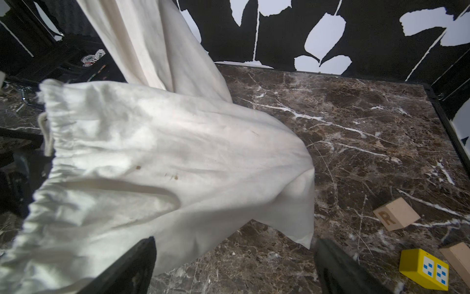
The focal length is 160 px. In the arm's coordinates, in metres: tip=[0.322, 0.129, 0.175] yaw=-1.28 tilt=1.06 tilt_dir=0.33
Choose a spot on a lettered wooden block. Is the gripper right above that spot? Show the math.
Lettered wooden block: pixel (395, 214)
Where the gripper would land: (241, 261)
Gap right in the picture ≈ 0.216 m
Gap up in the picture ≈ 0.051 m
Picture right, in the arm's axes = (cos(yaw), sin(yaw)) = (cos(-1.28), sin(-1.28)) = (0.287, -0.958)
Picture up, in the arm's axes = (-sin(yaw), cos(yaw)) = (0.958, 0.287)
Move = gap right · picture right + gap up · picture up = 0.216 · (0.287, -0.958) + 0.051 · (0.958, 0.287) = (0.111, -0.192) m
Target = tip + move = (0.322, 0.129) + (0.111, -0.192) = (0.433, -0.063) m
Length of the move = √(0.111² + (-0.192)²) = 0.222 m
Lined up (within 0.02 m)? 0.222 ≥ 0.02, so no
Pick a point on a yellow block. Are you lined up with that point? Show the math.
Yellow block: pixel (423, 269)
Where the gripper would land: (241, 261)
Gap right in the picture ≈ 0.218 m
Gap up in the picture ≈ -0.009 m
Picture right, in the arm's axes = (cos(yaw), sin(yaw)) = (cos(-1.28), sin(-1.28)) = (0.287, -0.958)
Picture up, in the arm's axes = (-sin(yaw), cos(yaw)) = (0.958, 0.287)
Move = gap right · picture right + gap up · picture up = 0.218 · (0.287, -0.958) + (-0.009) · (0.958, 0.287) = (0.054, -0.211) m
Target = tip + move = (0.322, 0.129) + (0.054, -0.211) = (0.376, -0.082) m
Length of the move = √(0.054² + (-0.211)²) = 0.218 m
Lined up (within 0.02 m)? 0.218 ≥ 0.02, so no
